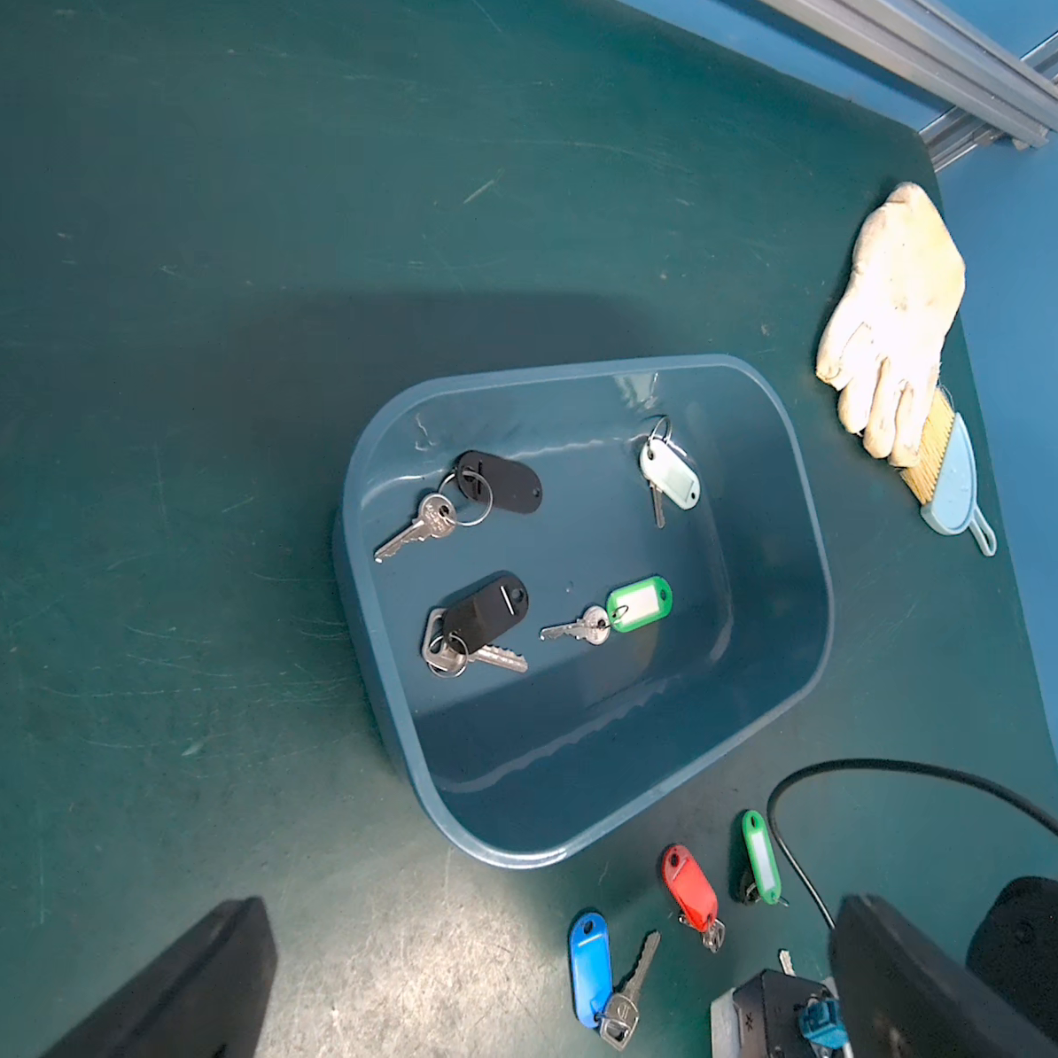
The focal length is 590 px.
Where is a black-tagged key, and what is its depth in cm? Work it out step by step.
Pixel: (512, 479)
Opposite edges: (456, 471), (541, 495)
Apparent size = sqrt((541 - 456)^2 + (495 - 471)^2) = 88 px
Physical size ≈ 4.4 cm
Depth = focal length * physical size / apparent size = 590 * 4.4 / 88 = 29.5 cm
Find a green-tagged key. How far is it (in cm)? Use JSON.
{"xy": [642, 602], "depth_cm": 32.2}
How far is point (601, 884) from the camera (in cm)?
29.4
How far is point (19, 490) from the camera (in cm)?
19.1
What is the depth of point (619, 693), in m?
0.310
